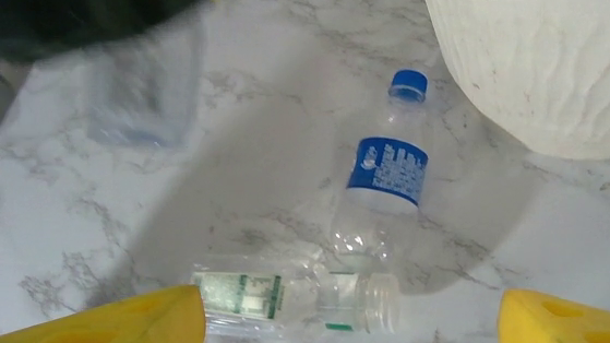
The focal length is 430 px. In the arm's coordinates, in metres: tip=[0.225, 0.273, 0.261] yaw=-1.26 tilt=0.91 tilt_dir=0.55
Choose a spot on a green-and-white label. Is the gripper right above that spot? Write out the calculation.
Green-and-white label: pixel (246, 295)
Spot straight below the gripper: (456, 337)
Gap right in the image ≈ -0.137 m
Gap up in the image ≈ 0.026 m
Image right, in the arm's axes = (cos(yaw), sin(yaw)) = (cos(-1.26), sin(-1.26)) = (0.306, -0.952)
Image up, in the arm's axes = (-sin(yaw), cos(yaw)) = (0.952, 0.306)
Move = gap right · image right + gap up · image up = -0.137 · (0.306, -0.952) + 0.026 · (0.952, 0.306) = (-0.017, 0.138) m
Target = tip + move = (0.225, 0.273) + (-0.017, 0.138) = (0.208, 0.411) m
Length of the move = √((-0.017)² + 0.138²) = 0.139 m
Lined up (within 0.02 m)? 0.139 ≥ 0.02, so no
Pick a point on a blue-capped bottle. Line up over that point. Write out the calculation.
Blue-capped bottle: pixel (379, 201)
Spot straight below the gripper: (456, 337)
Gap right in the image ≈ -0.044 m
Gap up in the image ≈ 0.093 m
Image right, in the arm's axes = (cos(yaw), sin(yaw)) = (cos(-1.26), sin(-1.26)) = (0.306, -0.952)
Image up, in the arm's axes = (-sin(yaw), cos(yaw)) = (0.952, 0.306)
Move = gap right · image right + gap up · image up = -0.044 · (0.306, -0.952) + 0.093 · (0.952, 0.306) = (0.075, 0.070) m
Target = tip + move = (0.225, 0.273) + (0.075, 0.070) = (0.300, 0.343) m
Length of the move = √(0.075² + 0.070²) = 0.103 m
Lined up before the move (within 0.02 m)? 0.103 ≥ 0.02, so no
